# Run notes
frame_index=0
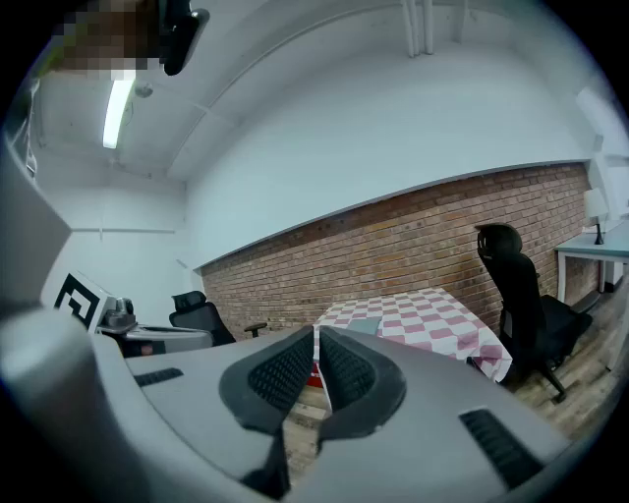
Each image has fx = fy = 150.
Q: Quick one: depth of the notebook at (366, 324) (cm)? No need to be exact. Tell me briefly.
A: The depth is 66 cm.
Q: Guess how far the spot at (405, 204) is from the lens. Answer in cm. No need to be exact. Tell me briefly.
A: 93 cm from the camera.
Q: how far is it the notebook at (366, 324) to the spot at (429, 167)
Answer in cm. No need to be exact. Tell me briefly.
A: 101 cm
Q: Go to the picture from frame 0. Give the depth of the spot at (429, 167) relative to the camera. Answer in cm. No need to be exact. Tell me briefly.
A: The depth is 73 cm.
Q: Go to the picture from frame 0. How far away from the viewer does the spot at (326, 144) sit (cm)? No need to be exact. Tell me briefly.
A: It's roughly 102 cm from the lens.
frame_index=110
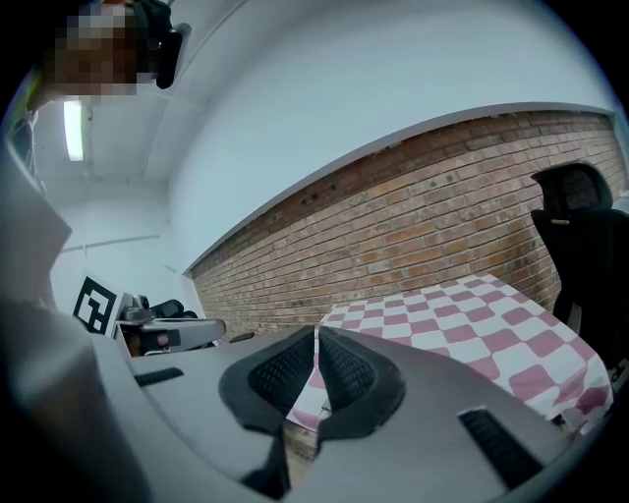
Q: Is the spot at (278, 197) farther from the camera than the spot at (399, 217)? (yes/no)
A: yes
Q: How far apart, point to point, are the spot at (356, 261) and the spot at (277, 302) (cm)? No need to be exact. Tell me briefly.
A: Approximately 67 cm.
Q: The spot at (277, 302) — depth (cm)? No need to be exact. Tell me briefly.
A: Around 106 cm.
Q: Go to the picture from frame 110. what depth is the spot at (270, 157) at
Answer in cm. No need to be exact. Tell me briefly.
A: Looks like 74 cm.
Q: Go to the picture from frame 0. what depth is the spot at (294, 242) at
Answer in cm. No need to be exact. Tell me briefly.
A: About 133 cm from the camera.
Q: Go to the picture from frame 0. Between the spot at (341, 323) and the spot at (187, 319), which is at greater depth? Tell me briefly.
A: I think the spot at (187, 319).
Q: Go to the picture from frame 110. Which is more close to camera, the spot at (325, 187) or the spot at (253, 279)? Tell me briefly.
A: The closer one is the spot at (325, 187).
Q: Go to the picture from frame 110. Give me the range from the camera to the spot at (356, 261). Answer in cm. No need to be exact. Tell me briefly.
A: Close to 74 cm.
